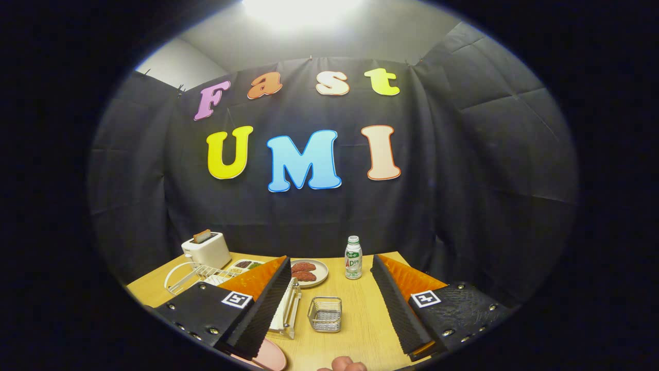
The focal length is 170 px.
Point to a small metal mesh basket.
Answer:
(325, 314)

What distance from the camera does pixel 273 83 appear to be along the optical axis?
0.71 metres

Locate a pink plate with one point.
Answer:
(272, 356)

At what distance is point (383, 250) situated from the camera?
0.77 m

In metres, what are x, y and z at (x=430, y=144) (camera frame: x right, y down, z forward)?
(0.493, -0.284, 0.732)

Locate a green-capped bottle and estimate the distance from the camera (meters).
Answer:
(352, 257), 0.525 meters

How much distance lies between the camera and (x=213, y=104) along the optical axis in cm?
69.2

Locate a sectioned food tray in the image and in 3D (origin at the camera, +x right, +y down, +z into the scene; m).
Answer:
[245, 265], at (-0.386, 0.366, 0.597)

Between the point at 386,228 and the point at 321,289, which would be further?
the point at 386,228

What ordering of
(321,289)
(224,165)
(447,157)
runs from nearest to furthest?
(321,289) < (447,157) < (224,165)

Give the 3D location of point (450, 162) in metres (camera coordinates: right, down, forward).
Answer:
(0.552, -0.162, 0.653)

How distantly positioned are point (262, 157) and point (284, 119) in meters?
0.24

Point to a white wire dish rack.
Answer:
(192,275)

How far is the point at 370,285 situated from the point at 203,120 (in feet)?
4.21

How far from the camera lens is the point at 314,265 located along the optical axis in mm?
639

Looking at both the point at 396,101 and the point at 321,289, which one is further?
the point at 396,101

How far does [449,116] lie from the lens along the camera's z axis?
59.7cm

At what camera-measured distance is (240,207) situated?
29.20 inches

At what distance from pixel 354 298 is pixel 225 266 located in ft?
1.89

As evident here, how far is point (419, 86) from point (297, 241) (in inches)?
46.63

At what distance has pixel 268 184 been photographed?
0.74m

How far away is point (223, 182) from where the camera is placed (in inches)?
28.70

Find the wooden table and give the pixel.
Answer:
(360, 329)
